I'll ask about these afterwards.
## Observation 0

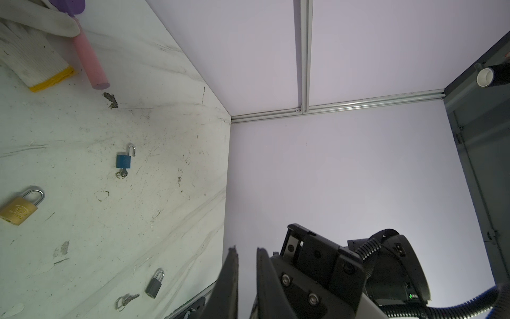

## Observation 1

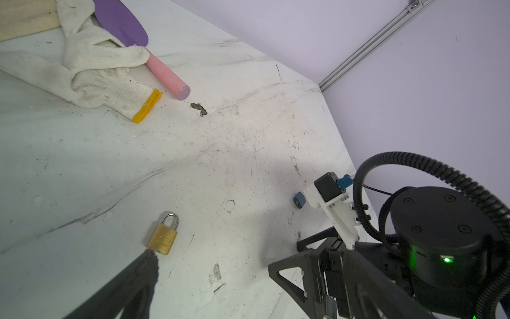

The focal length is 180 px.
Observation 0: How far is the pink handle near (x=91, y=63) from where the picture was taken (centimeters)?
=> 29.3
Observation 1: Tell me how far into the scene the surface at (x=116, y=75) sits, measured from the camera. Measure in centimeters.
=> 25.4
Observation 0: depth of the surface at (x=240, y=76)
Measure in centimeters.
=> 71.2
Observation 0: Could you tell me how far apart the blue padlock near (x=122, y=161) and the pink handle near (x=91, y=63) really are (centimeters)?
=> 16.5
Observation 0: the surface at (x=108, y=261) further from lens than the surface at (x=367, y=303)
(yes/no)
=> Yes
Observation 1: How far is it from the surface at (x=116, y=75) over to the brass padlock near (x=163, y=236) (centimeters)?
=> 21.5
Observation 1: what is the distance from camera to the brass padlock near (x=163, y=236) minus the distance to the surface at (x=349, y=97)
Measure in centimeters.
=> -55.6
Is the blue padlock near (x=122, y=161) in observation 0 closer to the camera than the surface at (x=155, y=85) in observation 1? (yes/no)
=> No
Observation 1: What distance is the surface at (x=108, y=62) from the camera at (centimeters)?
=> 24.6
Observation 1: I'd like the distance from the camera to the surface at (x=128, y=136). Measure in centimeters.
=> 24.1
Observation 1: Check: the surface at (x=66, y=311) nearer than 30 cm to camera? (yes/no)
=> Yes
